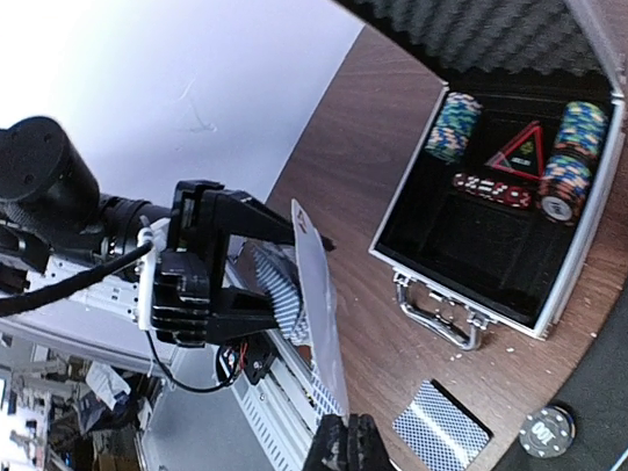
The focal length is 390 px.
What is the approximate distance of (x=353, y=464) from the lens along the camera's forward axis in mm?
70

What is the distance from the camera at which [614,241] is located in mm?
244

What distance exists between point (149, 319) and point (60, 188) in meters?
0.094

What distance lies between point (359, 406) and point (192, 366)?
44.0 centimetres

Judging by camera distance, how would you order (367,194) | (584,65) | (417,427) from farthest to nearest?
(367,194)
(417,427)
(584,65)

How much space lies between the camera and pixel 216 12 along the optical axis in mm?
594

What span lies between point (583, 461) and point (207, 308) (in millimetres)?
273

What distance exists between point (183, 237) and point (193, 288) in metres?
0.077

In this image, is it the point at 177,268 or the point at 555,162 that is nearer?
the point at 177,268

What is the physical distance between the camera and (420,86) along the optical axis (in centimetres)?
48.3

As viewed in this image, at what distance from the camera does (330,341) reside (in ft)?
0.394

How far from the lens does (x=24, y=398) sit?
3.034 meters

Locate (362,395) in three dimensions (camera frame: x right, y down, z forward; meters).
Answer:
(0.050, 0.169, 0.393)

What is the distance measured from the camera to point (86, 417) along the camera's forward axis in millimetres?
836

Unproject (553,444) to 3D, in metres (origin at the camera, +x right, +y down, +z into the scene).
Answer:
(0.167, 0.153, 0.218)

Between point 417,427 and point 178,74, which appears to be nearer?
point 417,427

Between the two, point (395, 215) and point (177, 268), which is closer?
point (177, 268)

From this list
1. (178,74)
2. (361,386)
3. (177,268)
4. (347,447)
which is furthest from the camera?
(178,74)

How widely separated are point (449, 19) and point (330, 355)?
29.2 cm

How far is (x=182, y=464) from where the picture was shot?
0.639 meters

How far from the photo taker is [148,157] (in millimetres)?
650

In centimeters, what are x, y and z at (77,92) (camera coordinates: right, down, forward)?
(-40.1, -23.3, 55.0)

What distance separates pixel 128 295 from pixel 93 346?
1.174 feet
